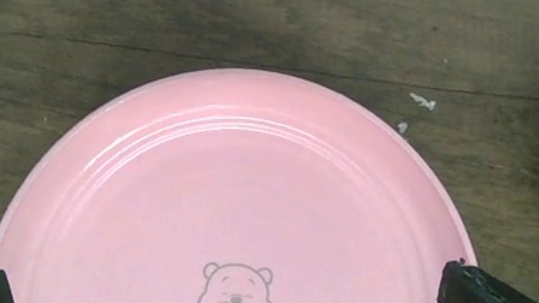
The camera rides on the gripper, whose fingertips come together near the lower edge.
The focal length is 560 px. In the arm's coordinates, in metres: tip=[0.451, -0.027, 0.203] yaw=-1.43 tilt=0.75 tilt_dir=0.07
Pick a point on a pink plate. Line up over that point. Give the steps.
Pink plate: pixel (232, 238)
Where the gripper would land: (203, 287)
Offset right in the image ≈ 0.013 m
Offset up in the image ≈ 0.020 m
Image right, in the arm's axes = (cos(yaw), sin(yaw)) = (cos(-1.43), sin(-1.43)) = (0.140, -0.990)
Image up, in the arm's axes = (-sin(yaw), cos(yaw)) = (0.990, 0.140)
Move = offset right × image right + offset up × image up = 0.013 × (0.140, -0.990) + 0.020 × (0.990, 0.140) = (0.022, -0.010) m
Target = tip + move = (0.451, -0.027) + (0.022, -0.010) = (0.473, -0.037) m
Length of the move = √(0.022² + (-0.010)²) = 0.024 m
Lined up before moving (within 0.02 m)? 0.024 ≥ 0.02, so no
